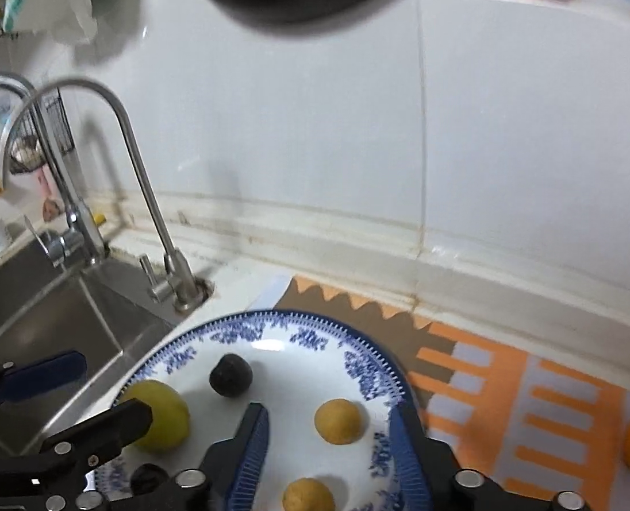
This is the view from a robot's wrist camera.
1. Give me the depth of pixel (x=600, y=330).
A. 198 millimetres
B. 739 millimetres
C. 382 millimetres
A.
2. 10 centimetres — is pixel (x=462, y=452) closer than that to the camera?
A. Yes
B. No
B.
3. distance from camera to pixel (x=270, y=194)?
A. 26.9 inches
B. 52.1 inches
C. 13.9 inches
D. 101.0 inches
C.
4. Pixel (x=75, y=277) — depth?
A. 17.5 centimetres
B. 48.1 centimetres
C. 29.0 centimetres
B.
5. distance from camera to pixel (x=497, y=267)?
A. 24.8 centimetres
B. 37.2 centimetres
A.
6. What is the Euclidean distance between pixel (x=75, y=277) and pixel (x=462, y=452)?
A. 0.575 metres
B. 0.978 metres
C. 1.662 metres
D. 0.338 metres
A.
